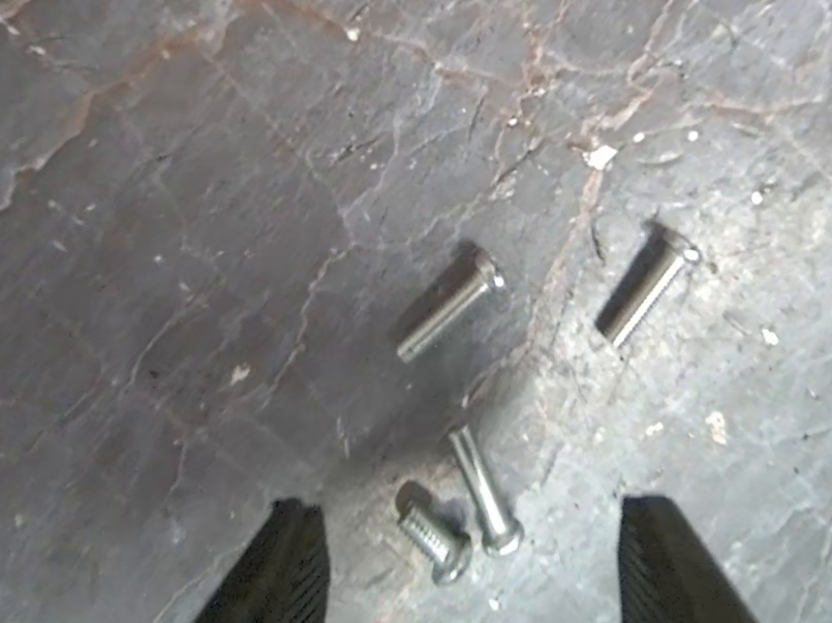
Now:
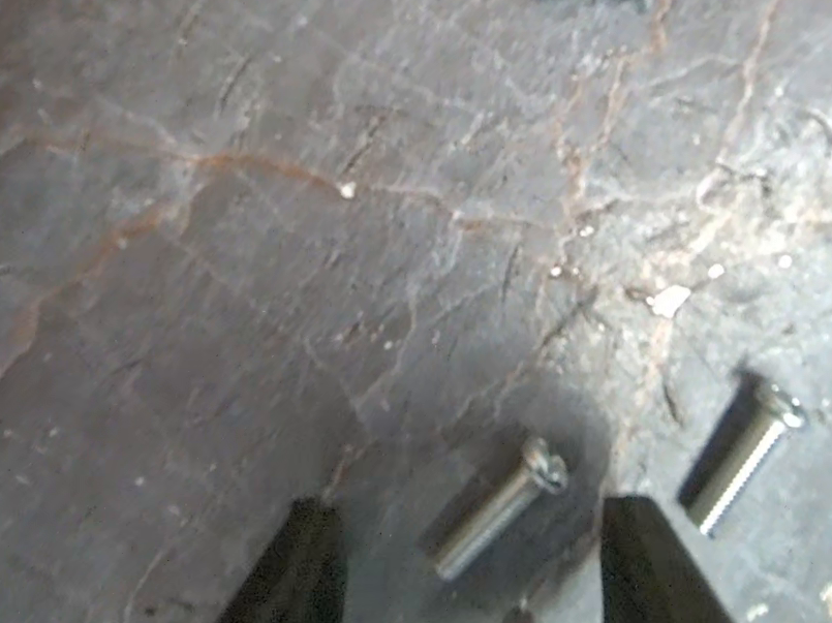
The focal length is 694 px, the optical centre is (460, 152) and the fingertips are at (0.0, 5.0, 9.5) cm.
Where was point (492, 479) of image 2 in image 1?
[448, 288]
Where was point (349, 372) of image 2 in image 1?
[340, 185]
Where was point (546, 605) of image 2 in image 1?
[483, 404]
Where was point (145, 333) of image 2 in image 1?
[176, 132]
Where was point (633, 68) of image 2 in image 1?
out of view
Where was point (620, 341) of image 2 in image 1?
[560, 185]
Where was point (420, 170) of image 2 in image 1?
[412, 26]
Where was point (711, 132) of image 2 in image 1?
[642, 25]
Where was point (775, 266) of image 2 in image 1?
[685, 138]
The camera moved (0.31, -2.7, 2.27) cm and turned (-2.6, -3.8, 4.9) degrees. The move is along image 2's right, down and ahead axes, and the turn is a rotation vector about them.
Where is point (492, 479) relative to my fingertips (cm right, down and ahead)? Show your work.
Match in image 1: (448, 288)
Lens distortion: small
With the camera's turn undone = (448, 288) rotated by (2.6, 3.8, -4.9) degrees = (504, 254)
Disparity in y = 254 − 479 = -225 px
Pixels from centre = 254 − 152 = 102 px
Depth = (focal length × move down − pixels from centre × move ahead) ÷ disparity = (694 × (-2.7) − 102 × 2.27) ÷ (-225) = (-1873.8 − 231.54) ÷ (-225) = -2105.34 ÷ (-225) = 9.4 cm
Right of the camera ≈ 0.4 cm
Down from the camera ≈ 4.1 cm
From the fingertips = (right, down, depth) − fingertips = (0.4, 4.1, 9.4) − (0.0, 5.0, 9.5) = (0.4, -0.9, -0.1) cm
Between the fingers? yes
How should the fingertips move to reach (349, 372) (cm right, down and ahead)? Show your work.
Match in image 1: (340, 185)
Lens distortion: small
With the camera's turn undone = (340, 185) rotated by (2.6, 3.8, -4.9) degrees = (389, 161)
Disparity in y = 161 − 372 = -211 px
Pixels from centre = 161 − 152 = 9 px
Depth = (focal length × move down − pixels from centre × move ahead) ÷ disparity = (694 × (-2.7) − 9 × 2.27) ÷ (-211) = (-1873.8 − 20.43) ÷ (-211) = -1894.23 ÷ (-211) = 9.0 cm
Right of the camera = (x − centre x) × depth ÷ focal length = (349 − 460) × 9.0 ÷ 694 = -1.4 cm
Down from the camera = (y − centre y) × depth ÷ focal length = (372 − 152) × 9.0 ÷ 694 = 2.9 cm
From the fingertips = (right, down, depth) − fingertips = (-1.4, 2.9, 9.0) − (0.0, 5.0, 9.5) = (-1.4, -2.1, -0.5) cm
Between the fingers? no
